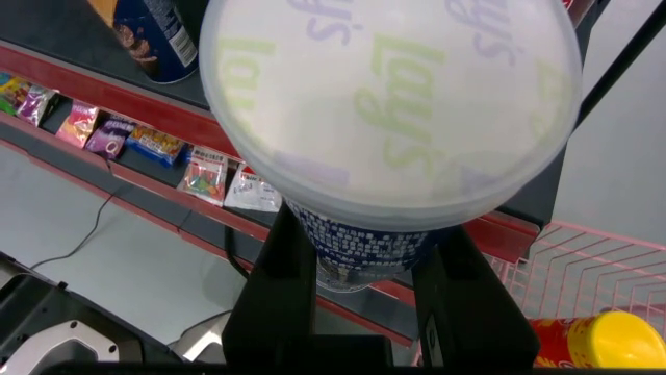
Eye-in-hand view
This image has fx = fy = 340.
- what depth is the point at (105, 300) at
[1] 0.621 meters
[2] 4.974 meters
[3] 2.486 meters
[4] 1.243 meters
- 4
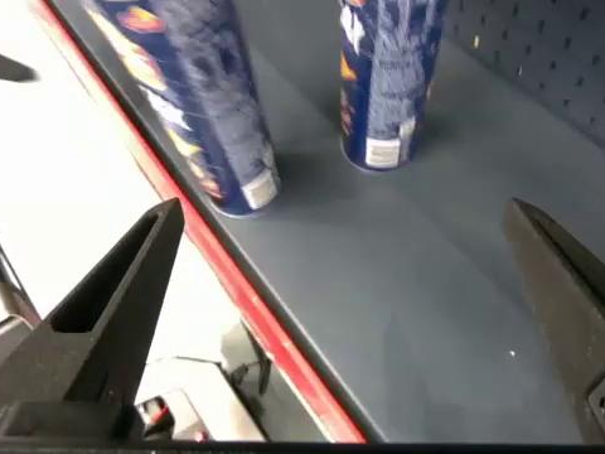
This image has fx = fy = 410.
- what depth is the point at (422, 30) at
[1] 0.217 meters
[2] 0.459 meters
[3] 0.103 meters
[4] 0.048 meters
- 1
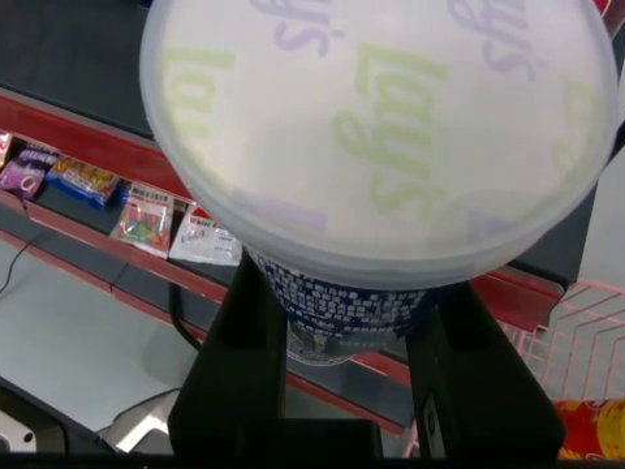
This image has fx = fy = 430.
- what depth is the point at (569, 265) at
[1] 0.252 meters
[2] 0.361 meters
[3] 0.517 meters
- 1
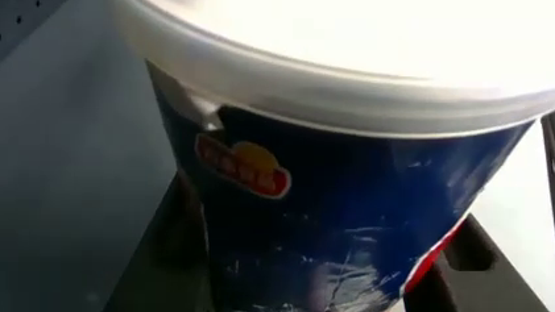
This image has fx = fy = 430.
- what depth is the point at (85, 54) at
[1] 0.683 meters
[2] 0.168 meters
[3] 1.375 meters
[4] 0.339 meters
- 4
